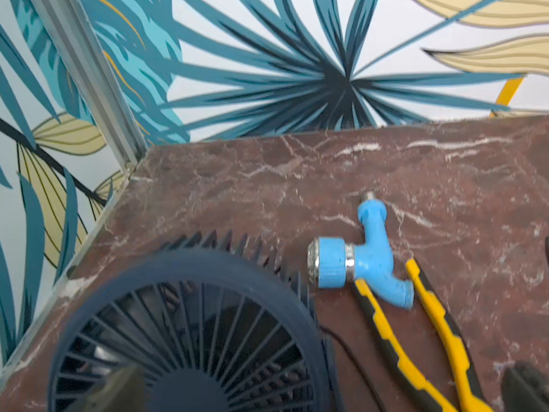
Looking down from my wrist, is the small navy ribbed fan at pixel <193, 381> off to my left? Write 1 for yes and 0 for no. 1
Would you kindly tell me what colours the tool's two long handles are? Yellow and black
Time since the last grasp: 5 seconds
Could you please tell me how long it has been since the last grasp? 5 seconds
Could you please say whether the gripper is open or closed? Open
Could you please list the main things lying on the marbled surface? A fan, a tap, and a two-handled tool
